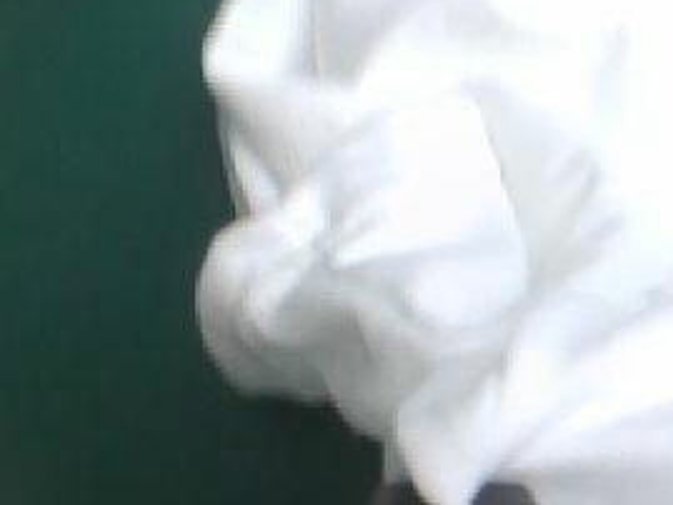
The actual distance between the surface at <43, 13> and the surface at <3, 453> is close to 9.5 cm.
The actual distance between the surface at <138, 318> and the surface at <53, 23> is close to 6.9 cm.
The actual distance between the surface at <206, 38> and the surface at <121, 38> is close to 1.9 cm.
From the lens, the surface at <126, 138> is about 26.8 cm away.
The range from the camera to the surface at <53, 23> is 27.6 cm.
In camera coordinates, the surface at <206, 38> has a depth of 27.1 cm.
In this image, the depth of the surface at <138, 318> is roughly 25.8 cm.
